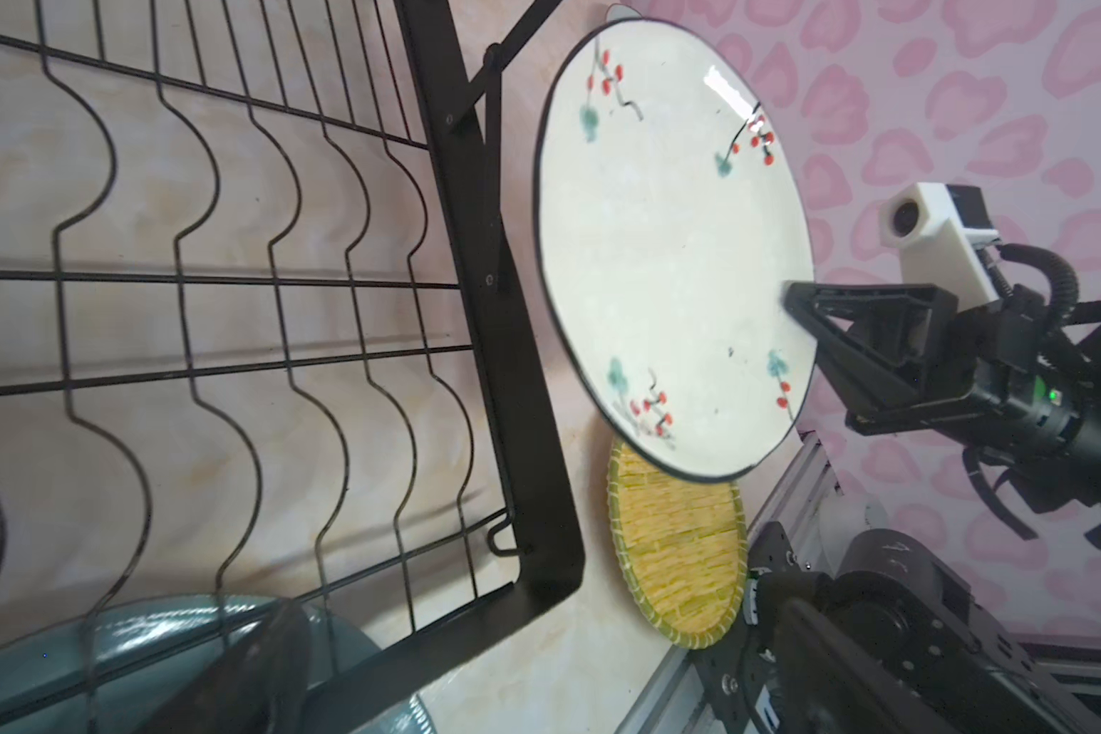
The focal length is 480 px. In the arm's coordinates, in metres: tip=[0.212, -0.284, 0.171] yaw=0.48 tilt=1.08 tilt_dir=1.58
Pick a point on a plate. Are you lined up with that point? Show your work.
Plate: at (668, 209)
Where the gripper would land, going straight down: (287, 616)
Error right in the picture ≈ 0.089 m
Error up in the picture ≈ 0.156 m
Picture right, in the arm's axes = (cos(yaw), sin(yaw)) = (cos(0.48), sin(0.48)) = (0.887, 0.462)
Picture up, in the arm's axes = (-sin(yaw), cos(yaw)) = (-0.462, 0.887)
Move = error right × picture right + error up × picture up = 0.089 × (0.887, 0.462) + 0.156 × (-0.462, 0.887) = (0.007, 0.179) m
Goal = tip + move = (0.212, -0.284) + (0.007, 0.179) = (0.219, -0.105) m
Length of the move = √(0.007² + 0.179²) = 0.179 m
Lined up (within 0.02 m)? 0.179 ≥ 0.02, so no
